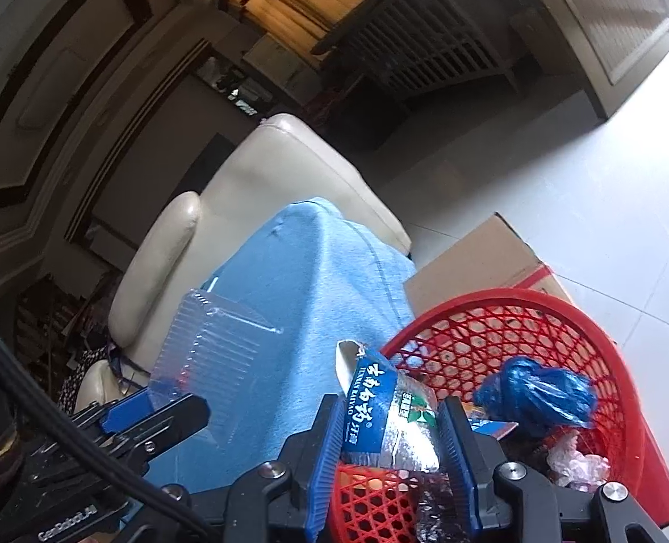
**Question:** how far apart the point at <635, 70> and the point at <518, 398>
Report lengths in millimetres. Format: JSON
**Answer:** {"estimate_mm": 1522}

**Question:** What is the distance between the camera and the cream sofa near <278, 167> (millimetres)? Format: JSON
**Answer:** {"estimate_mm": 967}

**Question:** Of the two, the blue bag and the point at <410, 279>, which is closest to the camera? Format: JSON
**Answer:** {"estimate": "blue bag"}

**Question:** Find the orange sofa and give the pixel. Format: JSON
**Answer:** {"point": null}

**Question:** I need to know if the point at <515, 71> is closer than 2900 millimeters to the camera. Format: JSON
**Answer:** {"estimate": true}

